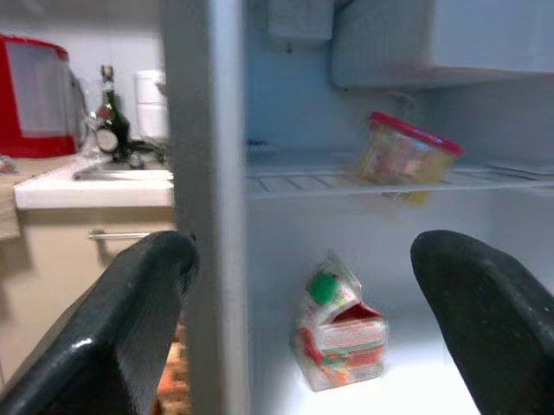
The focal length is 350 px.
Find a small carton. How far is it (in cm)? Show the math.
Location: (339, 335)
Edge pixels: (317, 269), (354, 381)
Apparent span = sqrt((354 - 317)**2 + (381 - 269)**2) = 118 px
Actual span ~ 10.9 cm
Distance = focal length * actual span / apparent span = 350 * 10.9 / 118 = 32.3 cm
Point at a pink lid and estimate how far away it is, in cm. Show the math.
Location: (377, 117)
Edge pixels: (370, 115), (462, 151)
Apparent span = sqrt((462 - 370)**2 + (151 - 115)**2) = 99 px
Actual span ~ 9.1 cm
Distance = focal length * actual span / apparent span = 350 * 9.1 / 99 = 32.2 cm
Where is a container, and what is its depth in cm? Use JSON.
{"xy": [404, 155], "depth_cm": 33.8}
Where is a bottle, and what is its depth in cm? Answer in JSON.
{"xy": [116, 124], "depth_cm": 95.6}
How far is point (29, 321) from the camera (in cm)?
63.1
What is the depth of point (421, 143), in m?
0.330
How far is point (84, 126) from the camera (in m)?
1.014
